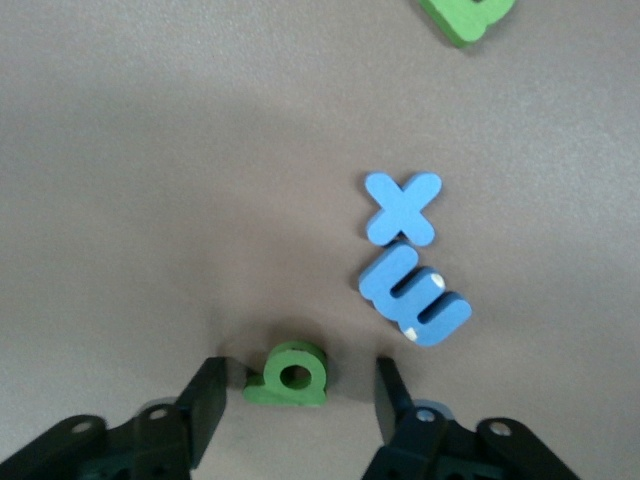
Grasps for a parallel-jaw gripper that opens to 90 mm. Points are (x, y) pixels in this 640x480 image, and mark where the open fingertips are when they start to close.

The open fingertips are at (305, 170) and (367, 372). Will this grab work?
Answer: No

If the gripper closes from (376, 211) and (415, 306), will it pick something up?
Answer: No

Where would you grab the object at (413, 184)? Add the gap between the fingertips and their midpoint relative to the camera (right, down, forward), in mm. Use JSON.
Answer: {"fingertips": [[325, 278], [466, 241]], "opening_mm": 51, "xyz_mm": [25, 6, 137]}

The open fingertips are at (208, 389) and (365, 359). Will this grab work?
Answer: Yes

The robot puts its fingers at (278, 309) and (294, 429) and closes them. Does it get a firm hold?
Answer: Yes

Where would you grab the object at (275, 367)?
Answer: [[284, 316], [287, 420]]

